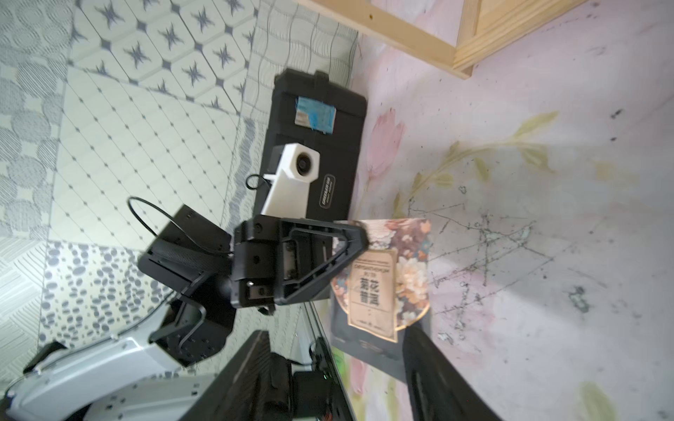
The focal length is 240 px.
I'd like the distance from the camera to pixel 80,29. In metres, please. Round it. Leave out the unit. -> 0.47
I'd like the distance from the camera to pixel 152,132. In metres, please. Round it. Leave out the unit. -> 0.54
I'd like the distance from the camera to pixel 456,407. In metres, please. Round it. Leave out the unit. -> 0.06
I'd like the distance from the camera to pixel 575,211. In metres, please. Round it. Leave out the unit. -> 0.14
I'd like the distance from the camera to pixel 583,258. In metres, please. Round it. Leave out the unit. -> 0.14
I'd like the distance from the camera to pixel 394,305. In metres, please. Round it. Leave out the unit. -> 0.14
